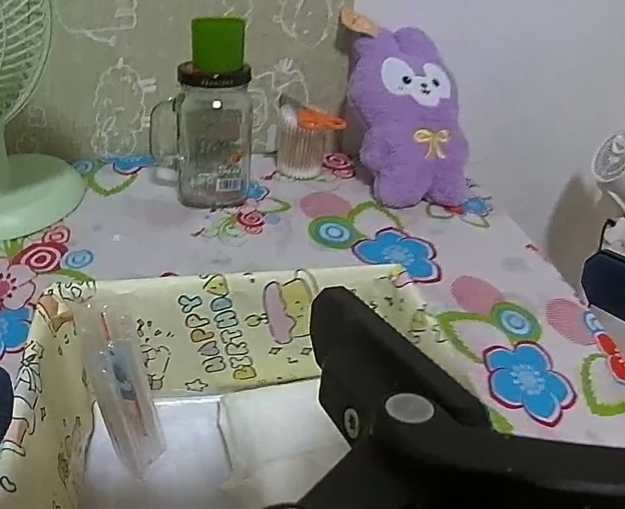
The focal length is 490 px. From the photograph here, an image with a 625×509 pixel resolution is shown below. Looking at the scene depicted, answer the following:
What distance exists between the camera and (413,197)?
530 mm

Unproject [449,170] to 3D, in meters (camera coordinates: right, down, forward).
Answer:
(0.155, -0.090, 0.532)

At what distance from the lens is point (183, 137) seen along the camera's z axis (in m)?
0.45

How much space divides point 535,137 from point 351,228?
435mm

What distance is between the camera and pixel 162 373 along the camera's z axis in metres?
0.26

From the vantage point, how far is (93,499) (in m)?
0.22

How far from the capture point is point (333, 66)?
58.5 centimetres

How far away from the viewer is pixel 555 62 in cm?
66.2

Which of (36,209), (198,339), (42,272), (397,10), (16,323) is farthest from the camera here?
(397,10)

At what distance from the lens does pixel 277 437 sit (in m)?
0.25

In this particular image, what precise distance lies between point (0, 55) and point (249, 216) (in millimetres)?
279

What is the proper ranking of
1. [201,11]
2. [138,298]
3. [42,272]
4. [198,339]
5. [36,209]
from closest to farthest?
[138,298]
[198,339]
[42,272]
[36,209]
[201,11]

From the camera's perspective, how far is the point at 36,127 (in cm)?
52.1

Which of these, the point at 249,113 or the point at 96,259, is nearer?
the point at 96,259

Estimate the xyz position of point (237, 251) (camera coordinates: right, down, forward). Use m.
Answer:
(-0.067, -0.003, 0.436)

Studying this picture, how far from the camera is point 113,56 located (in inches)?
19.84

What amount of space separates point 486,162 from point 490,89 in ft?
0.38

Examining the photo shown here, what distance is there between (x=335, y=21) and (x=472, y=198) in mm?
268

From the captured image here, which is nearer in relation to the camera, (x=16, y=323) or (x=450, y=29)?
(x=16, y=323)

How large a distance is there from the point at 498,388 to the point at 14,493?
0.31 m

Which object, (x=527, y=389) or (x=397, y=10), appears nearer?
(x=527, y=389)

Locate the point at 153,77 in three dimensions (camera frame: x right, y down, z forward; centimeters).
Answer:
(-18.2, -21.0, 53.2)

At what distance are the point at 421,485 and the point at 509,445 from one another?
0.01 meters
